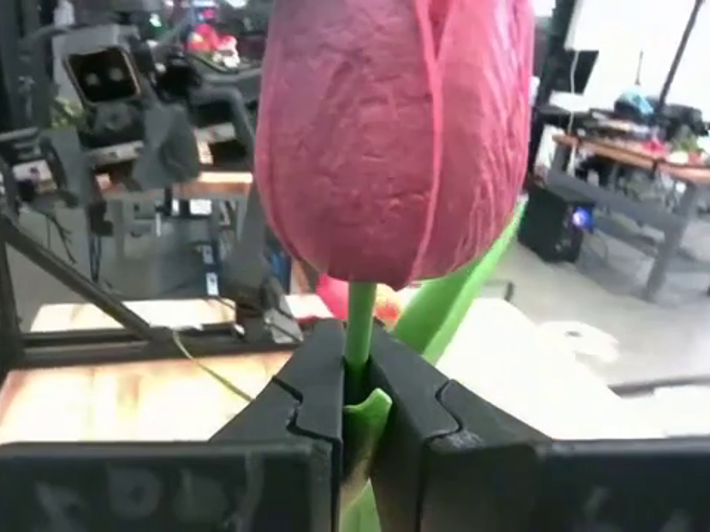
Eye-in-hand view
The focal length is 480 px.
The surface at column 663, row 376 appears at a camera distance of 231.0 cm.
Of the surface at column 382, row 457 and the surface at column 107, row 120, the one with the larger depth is the surface at column 107, row 120.
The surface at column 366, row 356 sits 8.7 cm from the camera.
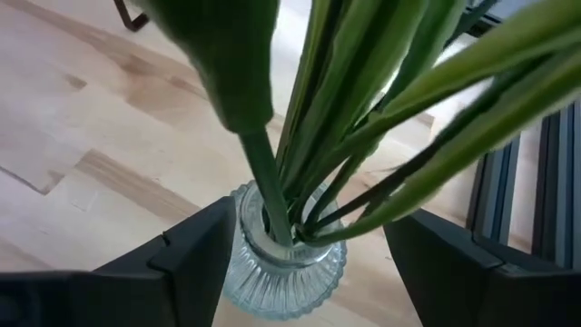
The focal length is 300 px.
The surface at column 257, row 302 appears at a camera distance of 12.2 cm.
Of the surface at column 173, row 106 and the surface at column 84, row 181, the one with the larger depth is the surface at column 173, row 106.
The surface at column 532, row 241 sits 22.1 cm from the camera.
